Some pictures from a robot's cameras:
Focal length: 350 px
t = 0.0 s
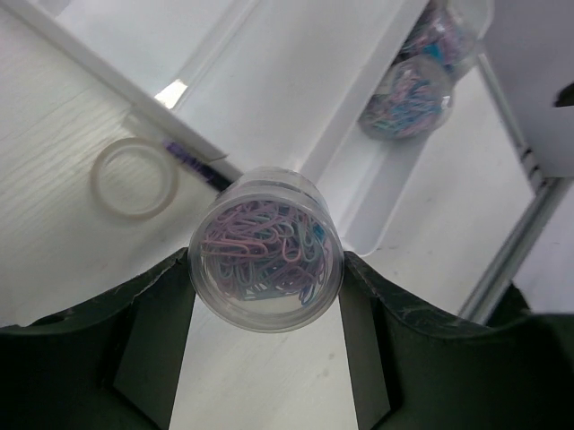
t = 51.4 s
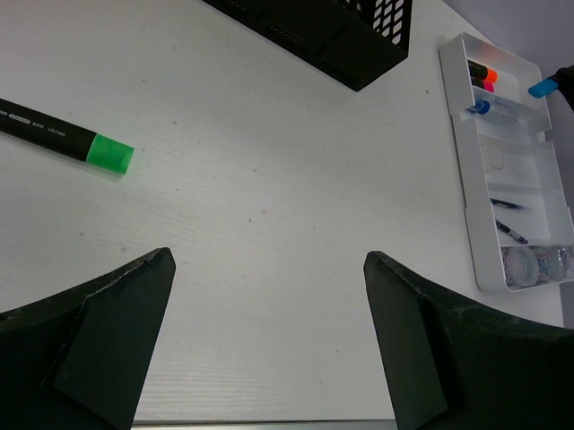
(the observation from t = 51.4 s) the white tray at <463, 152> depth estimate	565 mm
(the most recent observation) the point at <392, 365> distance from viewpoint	113 mm
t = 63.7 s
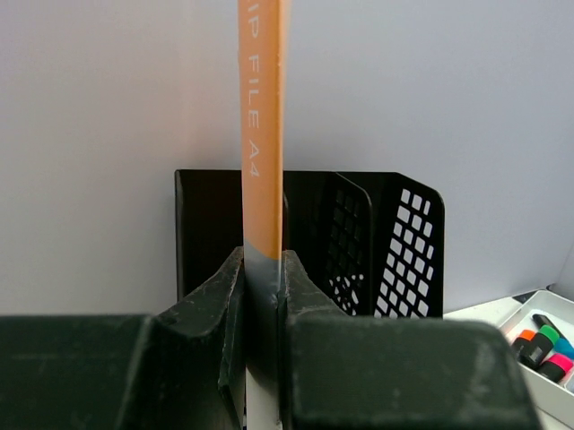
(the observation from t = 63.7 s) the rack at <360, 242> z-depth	329 mm
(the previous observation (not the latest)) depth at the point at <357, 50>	413 mm
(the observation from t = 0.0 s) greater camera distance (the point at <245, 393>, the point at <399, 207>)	the point at <399, 207>
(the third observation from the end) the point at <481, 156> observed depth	388 mm
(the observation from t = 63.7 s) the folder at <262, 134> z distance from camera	88 mm
